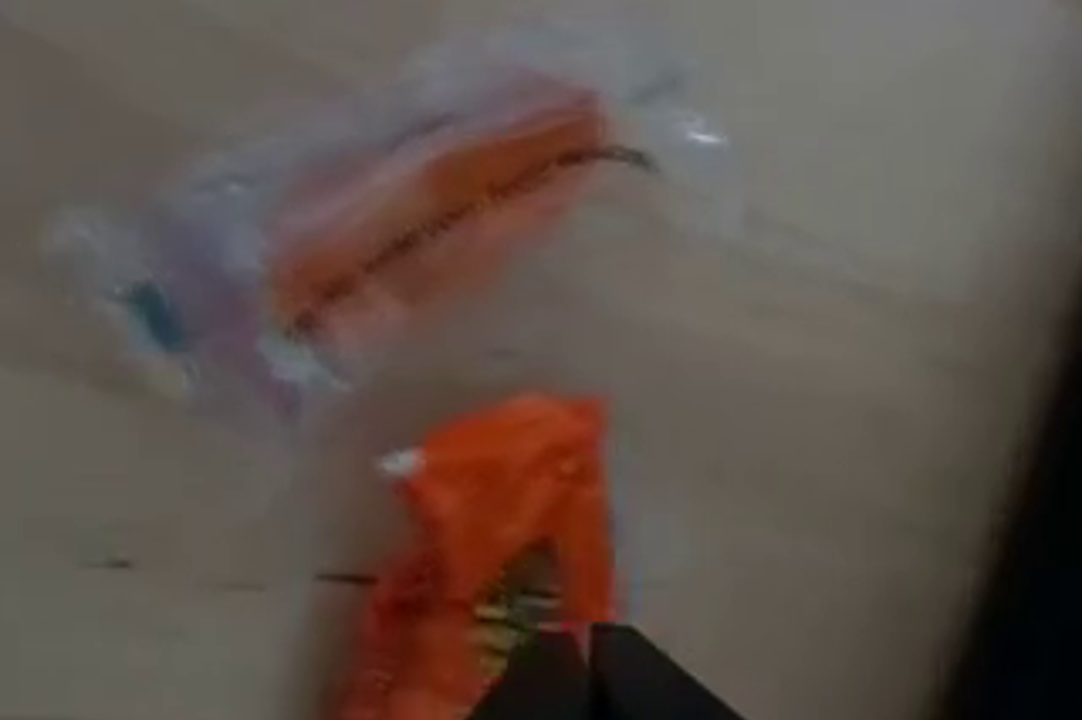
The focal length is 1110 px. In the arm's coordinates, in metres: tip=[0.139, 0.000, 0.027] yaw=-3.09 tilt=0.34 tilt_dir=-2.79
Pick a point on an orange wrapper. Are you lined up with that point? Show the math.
Orange wrapper: pixel (502, 576)
Going straight down, the gripper lands at: (449, 545)
Gap right in the picture ≈ 0.007 m
Gap up in the picture ≈ -0.005 m
Picture right, in the arm's axes = (cos(yaw), sin(yaw)) = (cos(-3.09), sin(-3.09)) = (-0.999, -0.052)
Picture up, in the arm's axes = (-sin(yaw), cos(yaw)) = (0.052, -0.999)
Move = gap right * picture right + gap up * picture up = 0.007 * (-0.999, -0.052) + (-0.005) * (0.052, -0.999) = (-0.007, 0.005) m
Target = tip + move = (0.139, 0.000) + (-0.007, 0.005) = (0.132, 0.005) m
Length of the move = sqrt((-0.007)^2 + 0.005^2) = 0.009 m
Lined up (within 0.02 m)? 0.009 < 0.02, so yes
